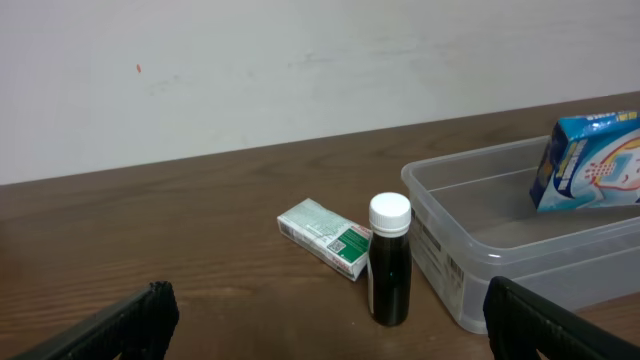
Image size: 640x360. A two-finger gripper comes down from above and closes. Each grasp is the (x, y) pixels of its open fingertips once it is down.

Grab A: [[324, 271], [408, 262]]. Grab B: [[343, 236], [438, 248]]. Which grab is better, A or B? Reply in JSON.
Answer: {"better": "B", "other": "misses"}

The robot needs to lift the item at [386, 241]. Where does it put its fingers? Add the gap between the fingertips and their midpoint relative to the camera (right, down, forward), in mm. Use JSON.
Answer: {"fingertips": [[356, 238], [424, 240]], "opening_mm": 50, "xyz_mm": [50, 44, 242]}

